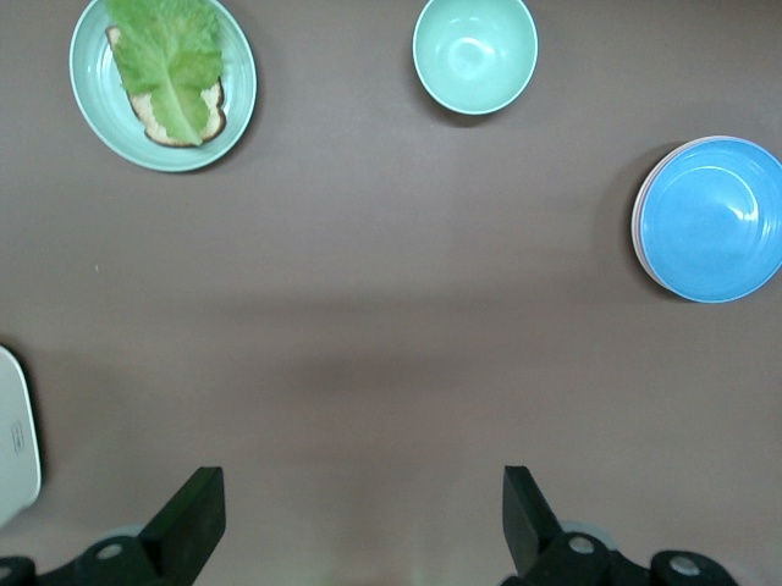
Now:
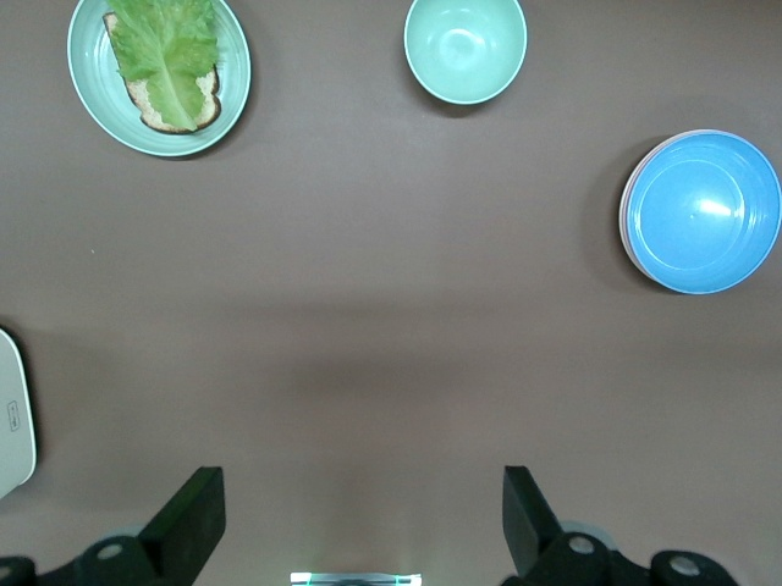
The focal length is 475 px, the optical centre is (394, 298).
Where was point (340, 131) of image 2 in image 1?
[347, 142]
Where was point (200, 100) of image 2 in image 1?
[205, 114]
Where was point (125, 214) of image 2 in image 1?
[129, 230]
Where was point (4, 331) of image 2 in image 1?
[7, 351]
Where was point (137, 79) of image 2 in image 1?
[141, 93]
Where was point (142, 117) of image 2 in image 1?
[146, 132]
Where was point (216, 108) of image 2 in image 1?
[222, 121]
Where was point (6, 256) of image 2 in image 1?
[9, 275]
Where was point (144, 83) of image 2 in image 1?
[148, 97]
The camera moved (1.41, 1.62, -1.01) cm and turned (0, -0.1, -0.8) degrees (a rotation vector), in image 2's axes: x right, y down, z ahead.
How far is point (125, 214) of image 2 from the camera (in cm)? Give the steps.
Match in image 1: (129, 230)
Lens distortion: small
Corrected for the turn = (129, 230) rotated by (0, 0.1, 0.8) degrees = (131, 226)
Disparity in y = 226 - 214 = 12 px
Pixels from centre = 226 - 298 = -72 px
Depth = (focal length * move down - pixels from centre * move ahead) / disparity = (475 * 1.62 - (-72) * (-1.01)) / 12 = (769.5 - 72.72) / 12 = 696.78 / 12 = 58.1 cm
